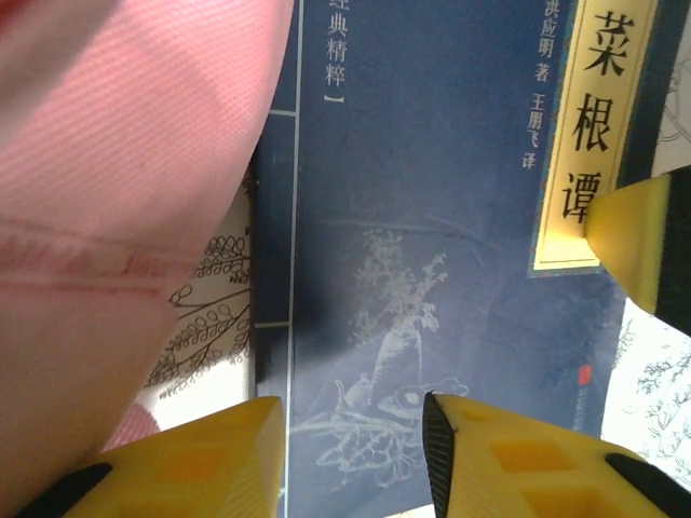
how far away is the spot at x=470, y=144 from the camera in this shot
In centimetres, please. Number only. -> 11.4
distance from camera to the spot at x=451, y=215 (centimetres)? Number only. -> 11.6
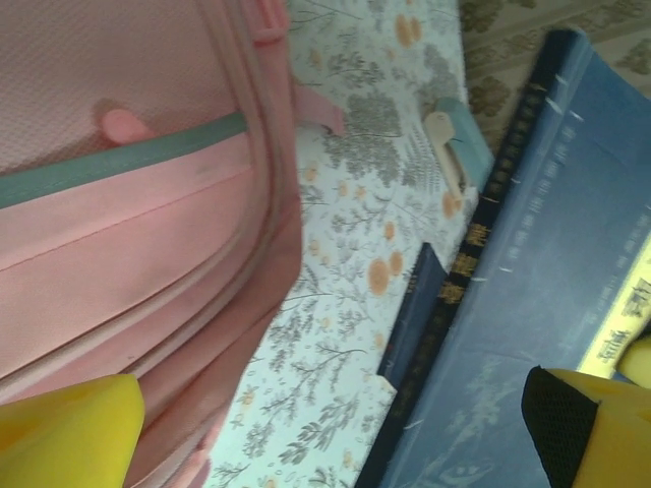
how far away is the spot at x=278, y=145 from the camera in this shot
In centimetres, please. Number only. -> 21.5
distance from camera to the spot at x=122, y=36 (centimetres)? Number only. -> 15.3
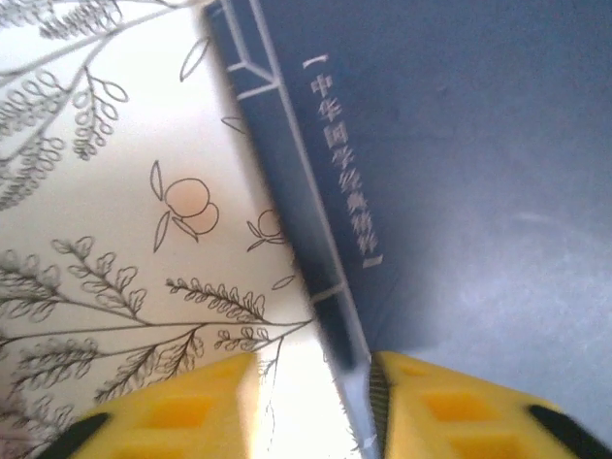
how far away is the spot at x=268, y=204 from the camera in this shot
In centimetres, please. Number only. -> 9.2
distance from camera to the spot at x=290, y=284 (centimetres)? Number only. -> 9.8
